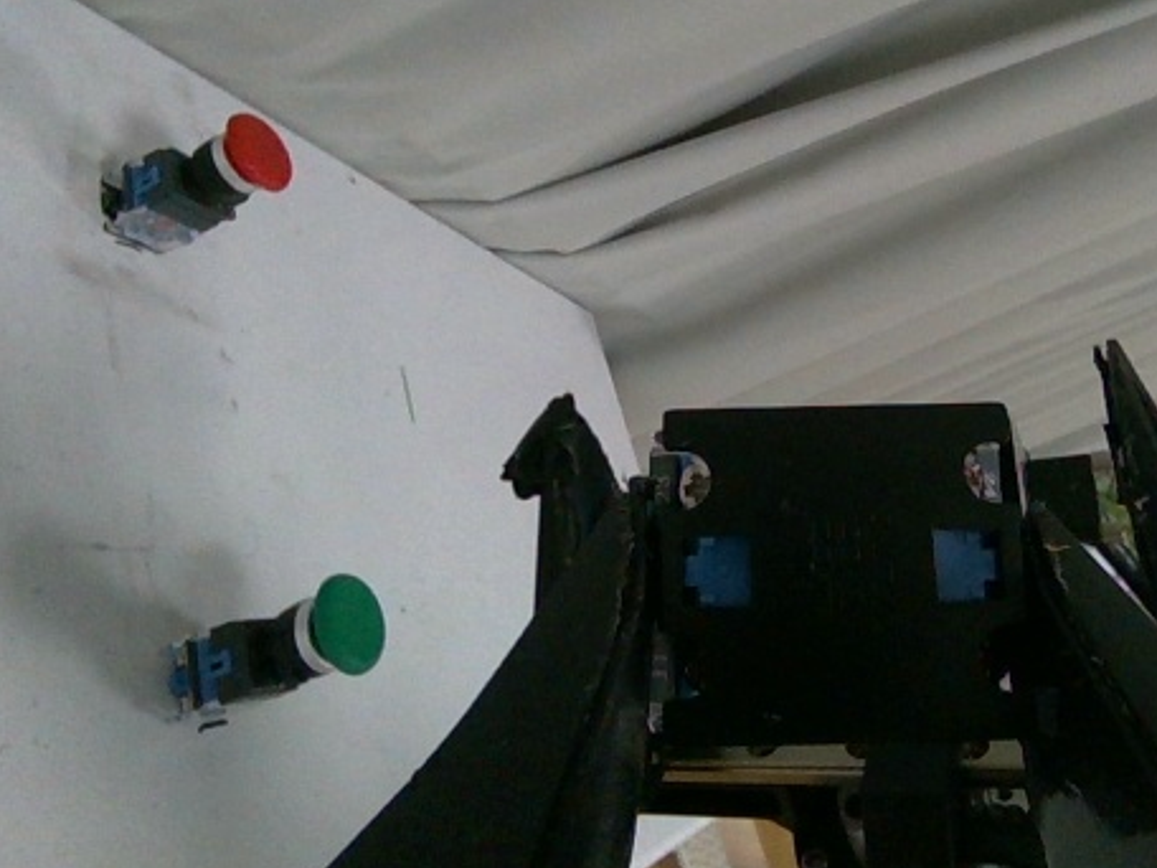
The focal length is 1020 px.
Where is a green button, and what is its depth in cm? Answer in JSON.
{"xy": [346, 625], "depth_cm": 38.3}
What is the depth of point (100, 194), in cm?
45.1
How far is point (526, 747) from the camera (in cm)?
6.6
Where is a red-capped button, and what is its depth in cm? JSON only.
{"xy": [254, 145], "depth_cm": 44.9}
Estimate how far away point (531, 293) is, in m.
0.916
